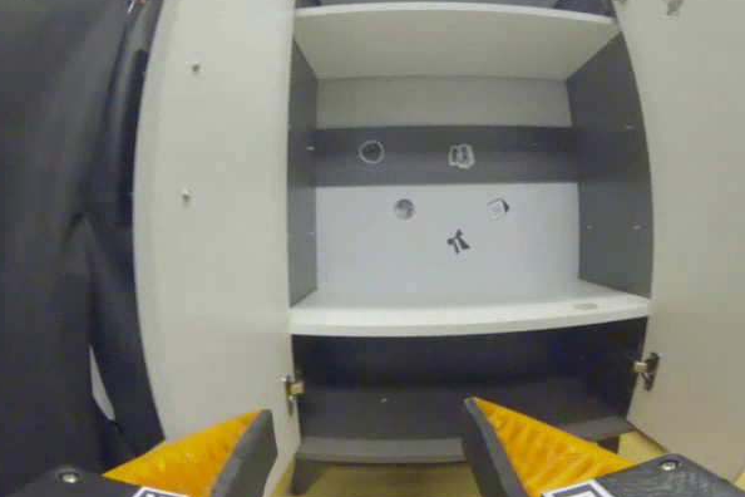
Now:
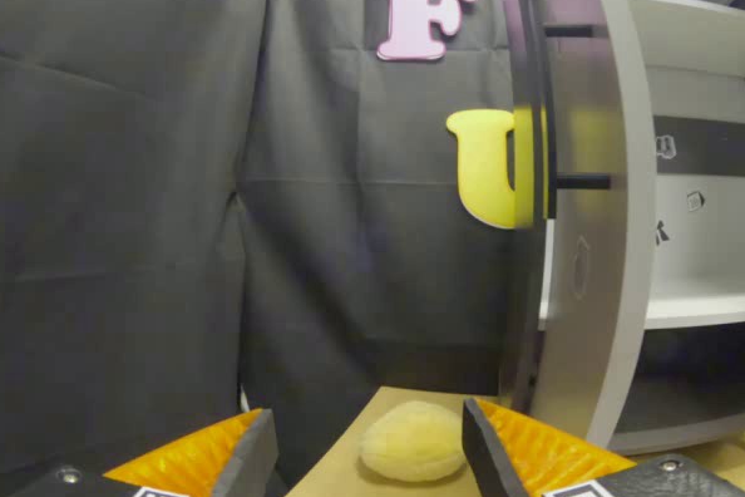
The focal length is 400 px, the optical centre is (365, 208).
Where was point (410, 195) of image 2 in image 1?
hidden
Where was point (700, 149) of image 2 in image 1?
[505, 157]
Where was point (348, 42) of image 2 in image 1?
hidden
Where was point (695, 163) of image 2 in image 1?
[498, 171]
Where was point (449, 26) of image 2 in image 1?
hidden
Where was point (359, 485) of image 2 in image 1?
hidden
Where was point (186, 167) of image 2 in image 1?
[35, 190]
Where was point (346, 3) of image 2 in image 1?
hidden
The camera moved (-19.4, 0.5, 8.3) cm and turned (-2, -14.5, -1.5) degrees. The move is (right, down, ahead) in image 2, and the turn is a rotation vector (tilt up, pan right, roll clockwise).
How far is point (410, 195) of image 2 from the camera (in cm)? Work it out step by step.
Same point in image 1: hidden, so can't triangulate
Depth ~ 87.8 cm
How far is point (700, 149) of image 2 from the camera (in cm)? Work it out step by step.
Same point in image 1: (505, 157)
Lens distortion: too large to triangulate
Depth ~ 55.3 cm
